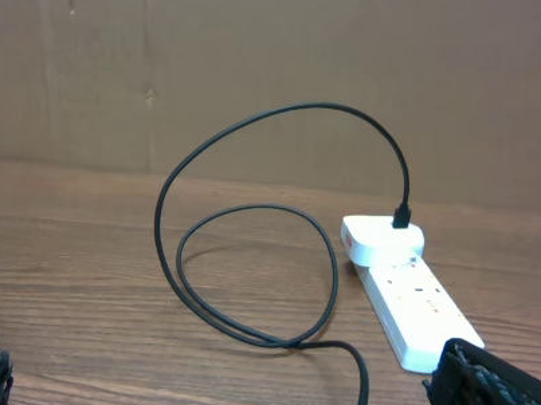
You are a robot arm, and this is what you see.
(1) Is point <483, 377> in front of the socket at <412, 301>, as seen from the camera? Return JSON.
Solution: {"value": true}
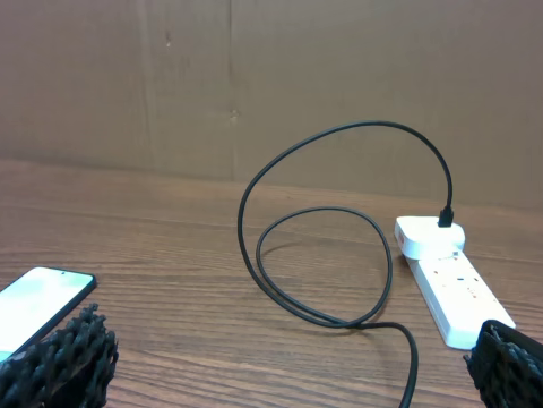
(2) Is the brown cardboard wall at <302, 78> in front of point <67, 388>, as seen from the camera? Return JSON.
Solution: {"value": false}
